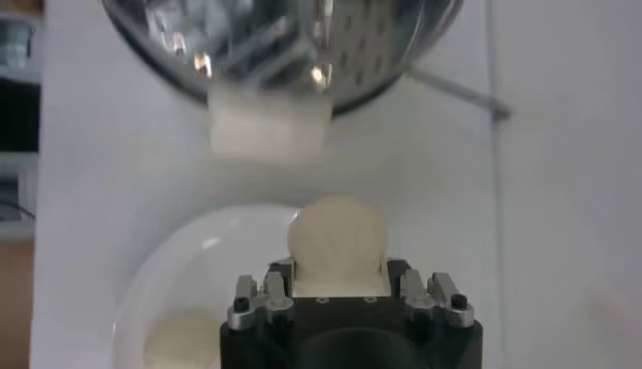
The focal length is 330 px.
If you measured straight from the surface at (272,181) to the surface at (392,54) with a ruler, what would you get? approx. 212 millimeters
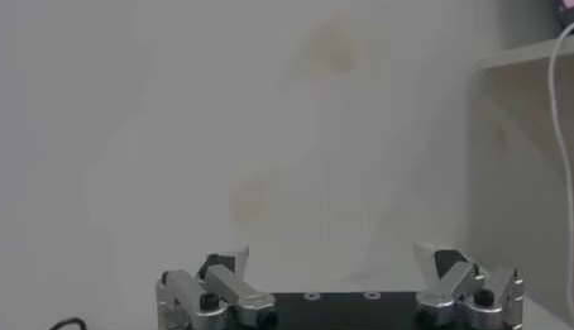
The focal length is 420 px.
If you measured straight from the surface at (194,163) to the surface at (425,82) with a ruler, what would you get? approx. 346 millimeters
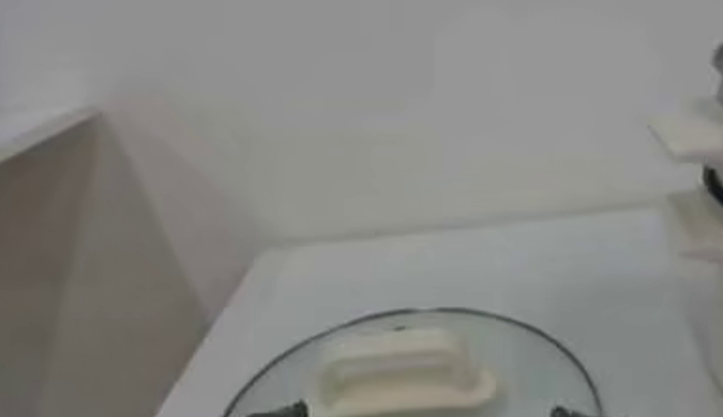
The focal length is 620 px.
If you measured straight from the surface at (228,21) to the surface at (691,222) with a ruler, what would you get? approx. 533 millimeters
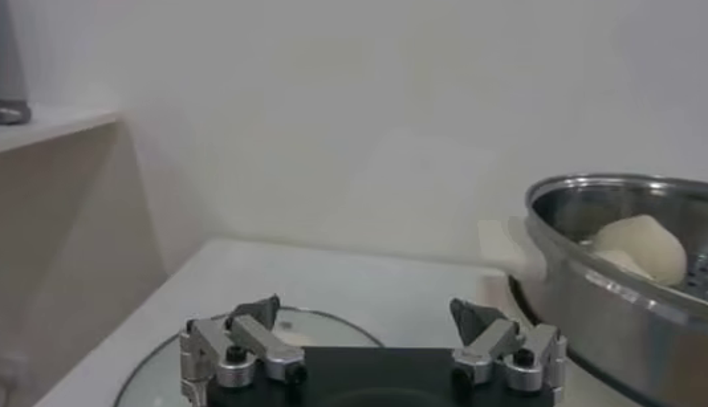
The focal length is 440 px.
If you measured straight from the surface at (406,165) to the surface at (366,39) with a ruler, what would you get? approx. 196 millimeters
